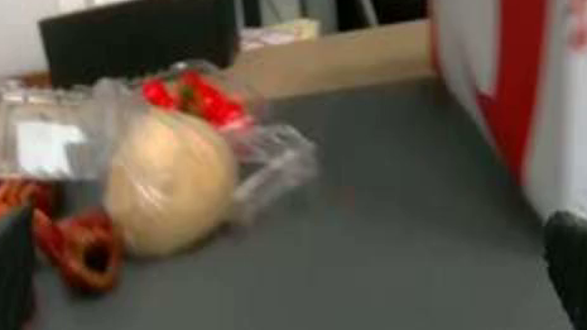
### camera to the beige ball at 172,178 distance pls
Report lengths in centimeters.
The camera is 33.3 cm from the beige ball at 172,178.

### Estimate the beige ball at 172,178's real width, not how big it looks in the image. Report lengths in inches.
2.7 in, roughly.

